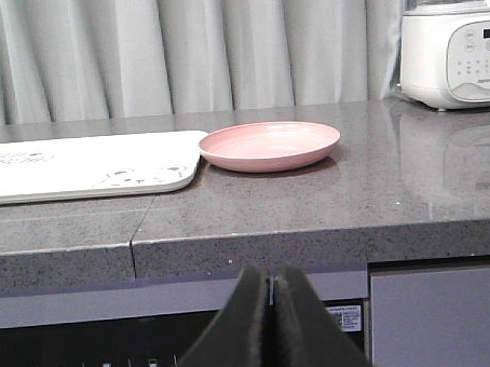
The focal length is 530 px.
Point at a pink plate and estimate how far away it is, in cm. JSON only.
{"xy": [264, 146], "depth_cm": 77.8}
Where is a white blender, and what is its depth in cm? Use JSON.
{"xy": [465, 46], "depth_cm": 87.6}
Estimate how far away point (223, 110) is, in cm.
111.3
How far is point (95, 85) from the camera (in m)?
1.091
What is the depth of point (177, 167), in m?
0.712
